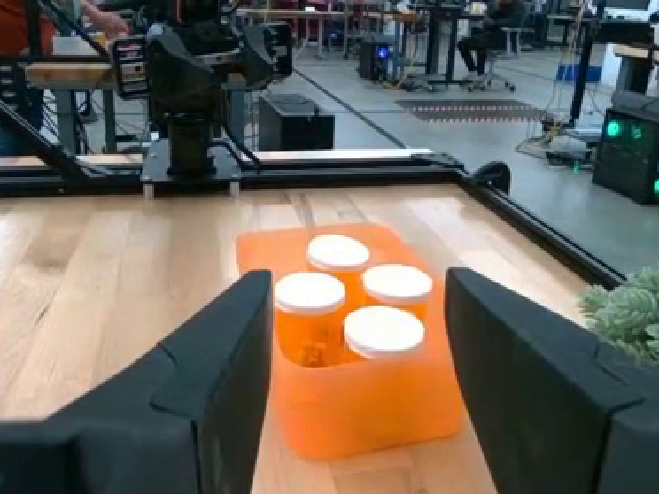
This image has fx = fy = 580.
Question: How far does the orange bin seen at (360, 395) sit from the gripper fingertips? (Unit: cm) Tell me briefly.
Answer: My estimate: 21.8 centimetres.

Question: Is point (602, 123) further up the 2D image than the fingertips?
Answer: Yes.

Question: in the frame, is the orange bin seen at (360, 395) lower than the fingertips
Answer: Yes.

